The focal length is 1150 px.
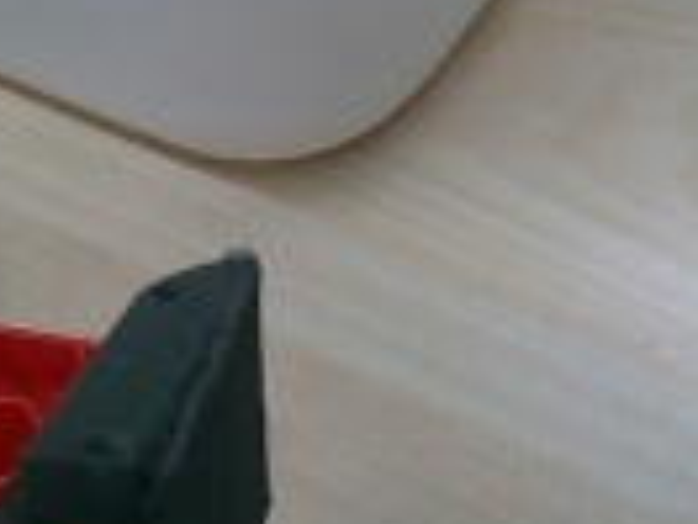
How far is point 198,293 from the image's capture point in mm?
94

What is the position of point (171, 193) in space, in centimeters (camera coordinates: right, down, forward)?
(-3.0, -1.2, 20.1)

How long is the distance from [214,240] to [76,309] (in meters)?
0.03

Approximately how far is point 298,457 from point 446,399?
0.02 meters

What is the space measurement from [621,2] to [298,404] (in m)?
0.10

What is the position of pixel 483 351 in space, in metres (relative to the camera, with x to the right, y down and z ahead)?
(0.021, 0.014, 0.176)

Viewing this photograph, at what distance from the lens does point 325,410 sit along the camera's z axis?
6.90 inches

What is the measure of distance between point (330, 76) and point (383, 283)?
0.114 ft

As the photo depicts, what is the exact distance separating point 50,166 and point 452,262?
7.5 centimetres

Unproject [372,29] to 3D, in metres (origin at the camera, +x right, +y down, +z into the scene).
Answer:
(0.004, -0.034, 0.169)

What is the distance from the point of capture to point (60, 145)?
0.21 meters

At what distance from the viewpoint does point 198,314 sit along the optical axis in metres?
0.09

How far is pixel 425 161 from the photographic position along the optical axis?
0.644 feet

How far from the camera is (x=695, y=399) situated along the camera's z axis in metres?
0.17

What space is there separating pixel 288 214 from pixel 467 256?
0.03 m

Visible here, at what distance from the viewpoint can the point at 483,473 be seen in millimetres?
166

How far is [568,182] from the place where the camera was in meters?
0.19

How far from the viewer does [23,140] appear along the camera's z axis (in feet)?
0.70
